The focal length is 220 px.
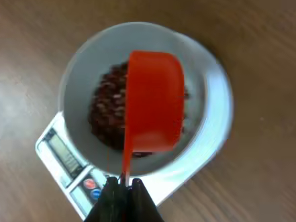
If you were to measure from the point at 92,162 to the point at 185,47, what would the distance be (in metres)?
0.113

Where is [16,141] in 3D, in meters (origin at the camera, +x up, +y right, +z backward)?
(-0.044, -0.189, -0.298)

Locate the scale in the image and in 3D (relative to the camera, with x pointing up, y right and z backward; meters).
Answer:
(66,159), at (-0.058, -0.097, -0.252)

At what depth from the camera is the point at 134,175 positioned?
0.161m

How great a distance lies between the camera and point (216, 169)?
0.226m

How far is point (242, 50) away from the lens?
231 millimetres

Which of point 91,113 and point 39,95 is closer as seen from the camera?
point 91,113

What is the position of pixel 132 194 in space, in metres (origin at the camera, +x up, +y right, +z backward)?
(-0.029, -0.006, -0.076)

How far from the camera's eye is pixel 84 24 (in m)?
0.285

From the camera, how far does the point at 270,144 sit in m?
0.216

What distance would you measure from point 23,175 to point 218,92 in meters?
0.275

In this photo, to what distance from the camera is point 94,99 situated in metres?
0.207

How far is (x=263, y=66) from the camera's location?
224mm

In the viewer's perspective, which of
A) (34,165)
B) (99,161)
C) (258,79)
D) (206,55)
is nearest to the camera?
(99,161)

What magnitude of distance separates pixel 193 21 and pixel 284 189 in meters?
0.190

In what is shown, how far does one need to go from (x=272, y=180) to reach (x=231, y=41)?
0.466ft

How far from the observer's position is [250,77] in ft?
0.743

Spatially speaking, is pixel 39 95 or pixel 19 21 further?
pixel 19 21

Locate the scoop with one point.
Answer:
(153,109)
